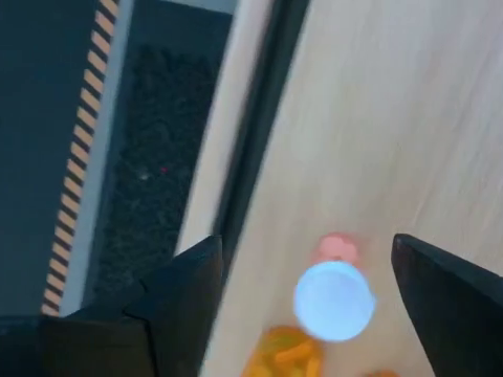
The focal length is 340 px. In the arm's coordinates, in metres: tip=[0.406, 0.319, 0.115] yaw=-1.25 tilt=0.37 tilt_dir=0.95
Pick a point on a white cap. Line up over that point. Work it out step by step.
White cap: pixel (333, 298)
Where the gripper would land: (324, 223)
Gap right in the image ≈ 0.008 m
Gap up in the image ≈ -0.016 m
Image right, in the arm's axes = (cos(yaw), sin(yaw)) = (cos(-1.25), sin(-1.25)) = (0.315, -0.949)
Image up, in the arm's axes = (-sin(yaw), cos(yaw)) = (0.949, 0.315)
Move = gap right × image right + gap up × image up = 0.008 × (0.315, -0.949) + (-0.016) × (0.949, 0.315) = (-0.013, -0.013) m
New position = tip + move = (0.406, 0.319) + (-0.013, -0.013) = (0.393, 0.306) m
Length of the move = √((-0.013)² + (-0.013)²) = 0.018 m
Lined up before the move (within 0.02 m)? 0.018 < 0.02, so yes
